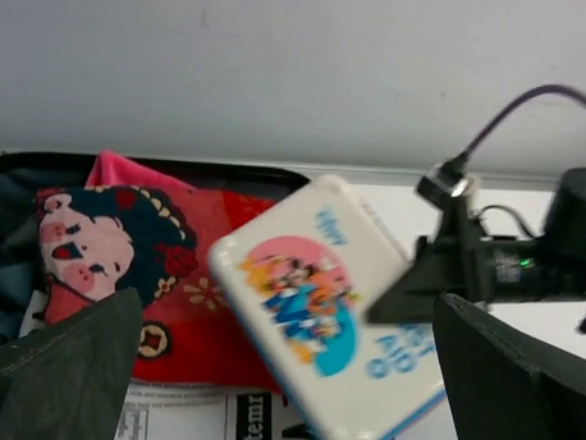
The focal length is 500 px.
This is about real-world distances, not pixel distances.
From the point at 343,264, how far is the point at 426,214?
0.450m

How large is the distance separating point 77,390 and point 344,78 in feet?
2.308

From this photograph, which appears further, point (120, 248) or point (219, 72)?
point (219, 72)

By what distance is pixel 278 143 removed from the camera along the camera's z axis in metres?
0.830

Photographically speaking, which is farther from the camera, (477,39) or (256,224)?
(477,39)

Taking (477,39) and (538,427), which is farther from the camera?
(477,39)

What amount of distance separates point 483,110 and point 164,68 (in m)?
0.529

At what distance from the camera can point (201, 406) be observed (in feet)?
1.453

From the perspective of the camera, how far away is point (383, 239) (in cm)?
42.9

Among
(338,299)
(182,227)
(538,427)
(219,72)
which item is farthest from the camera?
(219,72)

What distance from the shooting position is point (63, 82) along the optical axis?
26.48 inches

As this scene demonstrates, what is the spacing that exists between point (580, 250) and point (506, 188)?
584mm

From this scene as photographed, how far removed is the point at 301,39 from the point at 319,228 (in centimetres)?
36.3

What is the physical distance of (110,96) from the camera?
2.307ft

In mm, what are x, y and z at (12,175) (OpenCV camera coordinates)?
(-302, -47, 547)

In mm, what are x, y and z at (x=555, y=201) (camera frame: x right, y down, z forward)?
(216, -15, 405)

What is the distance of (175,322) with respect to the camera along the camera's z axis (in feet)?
1.457

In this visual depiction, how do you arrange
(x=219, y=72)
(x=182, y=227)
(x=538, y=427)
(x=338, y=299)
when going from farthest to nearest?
(x=219, y=72) > (x=182, y=227) > (x=338, y=299) > (x=538, y=427)

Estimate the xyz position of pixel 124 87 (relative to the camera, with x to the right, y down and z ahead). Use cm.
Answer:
(-22.9, -18.0, 69.6)

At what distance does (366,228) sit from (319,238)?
43 mm

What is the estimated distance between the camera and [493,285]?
409mm

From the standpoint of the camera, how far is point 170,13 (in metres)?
0.628

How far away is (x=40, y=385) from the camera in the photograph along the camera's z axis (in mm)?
93
